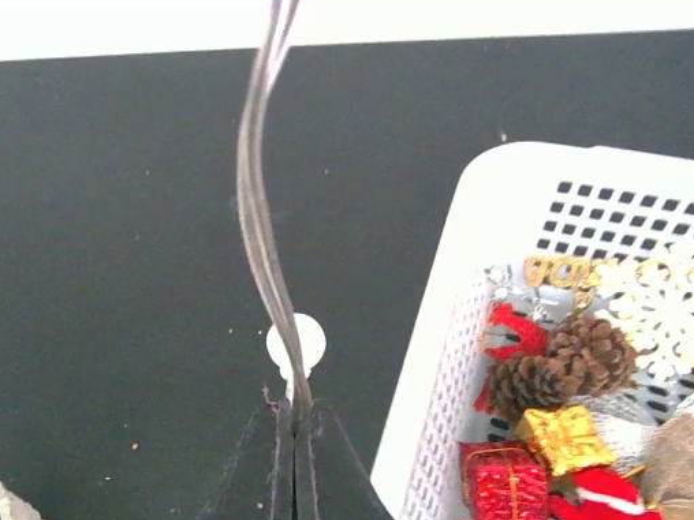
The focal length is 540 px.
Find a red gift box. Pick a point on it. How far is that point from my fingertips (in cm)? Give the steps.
Where the fingertips would meet: pixel (292, 430), depth ≈ 9.6 cm
Red gift box: pixel (506, 485), depth ≈ 25.1 cm
Forward = object depth - fingertip depth = 25.1 - 9.6 = 15.5 cm
Right of the fingertips ≈ 10.5 cm
Down from the fingertips ≈ 8.1 cm
Distance = sqrt(forward^2 + right^2 + down^2) = sqrt(15.5^2 + 10.5^2 + 8.1^2) = 20.4 cm
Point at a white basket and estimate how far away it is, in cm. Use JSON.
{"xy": [526, 198], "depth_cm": 30.4}
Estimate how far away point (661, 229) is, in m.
0.291
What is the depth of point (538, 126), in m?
0.447
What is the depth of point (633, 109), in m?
0.443
